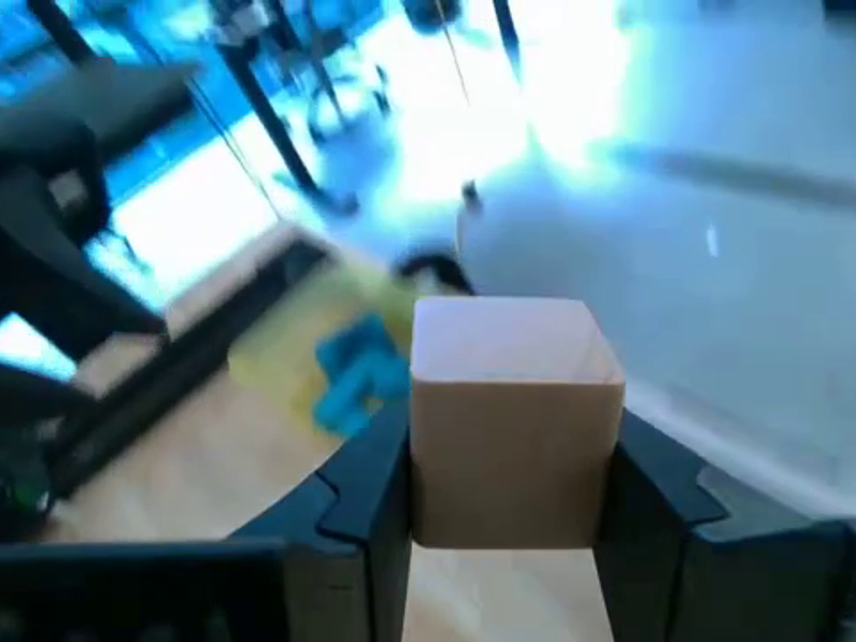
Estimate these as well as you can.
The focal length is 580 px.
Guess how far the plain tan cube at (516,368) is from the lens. roughly 82 millimeters
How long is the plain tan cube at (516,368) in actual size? roughly 42 millimeters
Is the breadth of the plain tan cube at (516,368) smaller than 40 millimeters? yep
